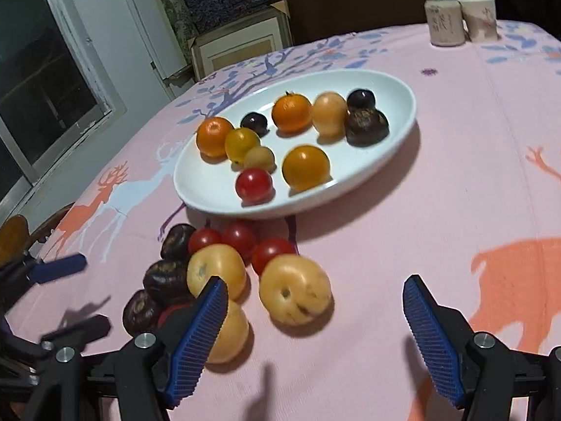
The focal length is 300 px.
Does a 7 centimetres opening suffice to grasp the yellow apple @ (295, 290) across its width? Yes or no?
yes
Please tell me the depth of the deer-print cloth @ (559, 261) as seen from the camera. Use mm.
about 139 millimetres
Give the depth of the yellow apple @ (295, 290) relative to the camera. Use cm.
about 15.7 centimetres
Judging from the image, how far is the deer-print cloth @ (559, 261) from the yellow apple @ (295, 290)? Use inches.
about 6.4 inches
